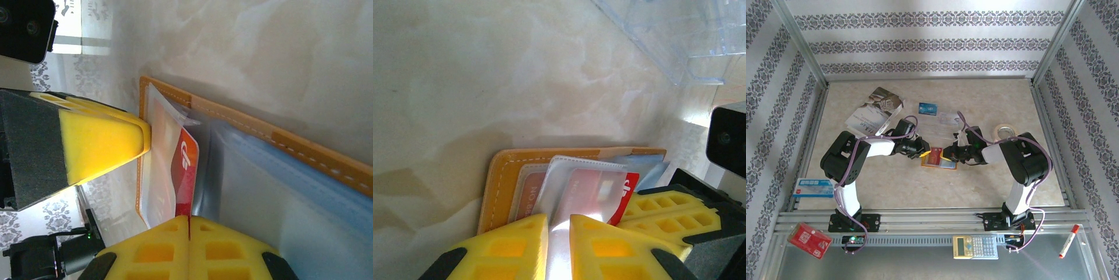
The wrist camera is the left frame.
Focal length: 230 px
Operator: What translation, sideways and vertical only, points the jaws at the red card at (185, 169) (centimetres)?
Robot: 0.1 cm to the left, then 2.1 cm up
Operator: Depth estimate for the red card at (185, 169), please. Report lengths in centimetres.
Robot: 9.6 cm
